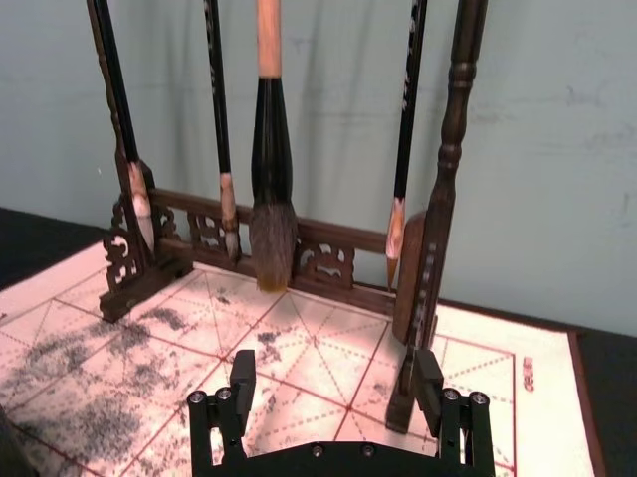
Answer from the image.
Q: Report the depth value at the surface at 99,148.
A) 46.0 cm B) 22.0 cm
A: A
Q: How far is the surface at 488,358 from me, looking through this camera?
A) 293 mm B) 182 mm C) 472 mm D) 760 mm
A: A
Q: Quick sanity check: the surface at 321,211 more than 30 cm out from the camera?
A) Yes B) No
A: A
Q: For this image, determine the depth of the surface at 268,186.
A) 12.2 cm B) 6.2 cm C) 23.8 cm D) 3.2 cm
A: C
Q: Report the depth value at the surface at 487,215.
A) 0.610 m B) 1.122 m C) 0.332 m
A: C
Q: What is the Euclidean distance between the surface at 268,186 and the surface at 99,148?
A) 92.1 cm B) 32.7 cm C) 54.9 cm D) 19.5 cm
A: B
